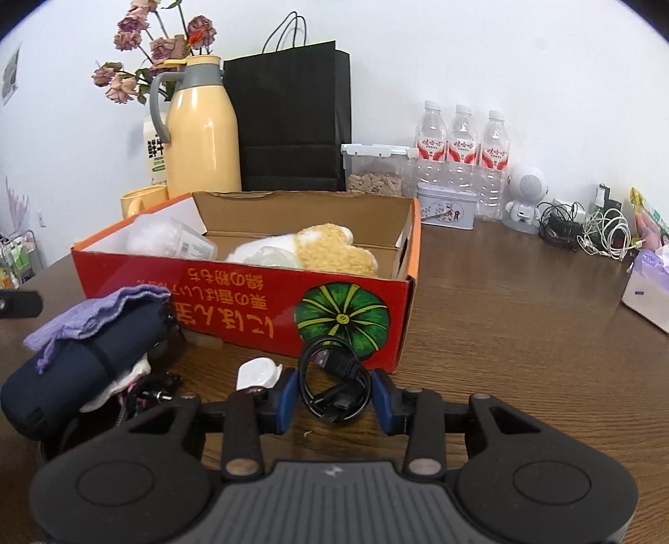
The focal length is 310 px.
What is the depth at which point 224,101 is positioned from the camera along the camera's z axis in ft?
1.389

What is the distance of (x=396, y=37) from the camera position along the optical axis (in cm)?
44.5

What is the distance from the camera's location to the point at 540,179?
46.2 cm

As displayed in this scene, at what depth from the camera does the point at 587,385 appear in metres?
0.177

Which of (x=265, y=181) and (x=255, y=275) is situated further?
(x=265, y=181)

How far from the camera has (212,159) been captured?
1.465 ft

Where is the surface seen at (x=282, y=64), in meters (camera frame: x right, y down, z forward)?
(-0.098, -0.440, 0.446)

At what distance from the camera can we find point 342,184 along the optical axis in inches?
21.39

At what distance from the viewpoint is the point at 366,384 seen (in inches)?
5.87

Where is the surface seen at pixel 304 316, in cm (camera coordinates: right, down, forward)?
(-2.0, 0.9, 19.2)

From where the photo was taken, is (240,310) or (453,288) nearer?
(240,310)

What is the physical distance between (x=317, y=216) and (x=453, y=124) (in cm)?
35.8

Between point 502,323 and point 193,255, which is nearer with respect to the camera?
point 502,323

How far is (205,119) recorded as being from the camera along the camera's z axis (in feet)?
1.342

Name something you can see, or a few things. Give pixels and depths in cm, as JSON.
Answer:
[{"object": "wooden table", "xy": [502, 335], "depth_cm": 23.9}, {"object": "red box", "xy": [234, 289], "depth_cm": 19.4}]

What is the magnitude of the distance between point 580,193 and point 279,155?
0.642 meters

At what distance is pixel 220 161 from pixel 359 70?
1.120 ft

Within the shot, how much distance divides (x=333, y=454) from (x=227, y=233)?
0.373 metres
